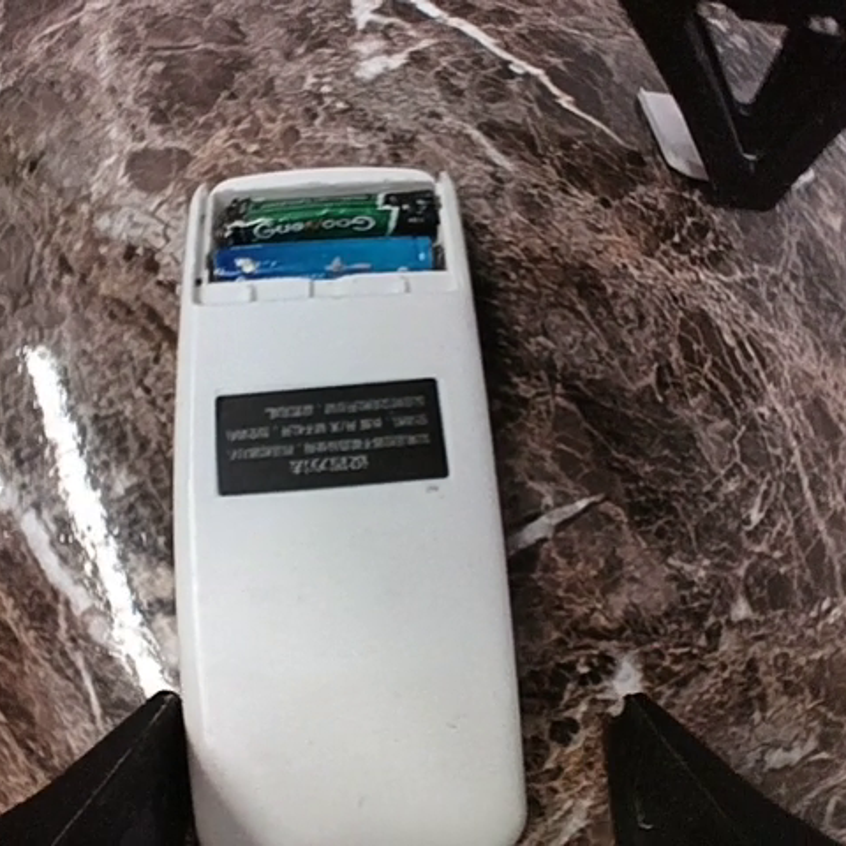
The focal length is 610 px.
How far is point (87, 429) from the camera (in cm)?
11.1
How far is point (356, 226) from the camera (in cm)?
11.4
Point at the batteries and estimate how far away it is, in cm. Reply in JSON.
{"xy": [326, 238], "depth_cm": 11.3}
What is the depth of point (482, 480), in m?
0.10
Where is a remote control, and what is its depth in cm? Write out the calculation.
Position in the image: (348, 529)
Edge pixels: (173, 523), (497, 501)
Span in pixels = √((497 − 173)² + (523 − 501)²) = 325 px
Physical span ≈ 5.2 cm
Distance = focal length × physical span / span in pixels = 610 × 5.2 / 325 = 9.8 cm
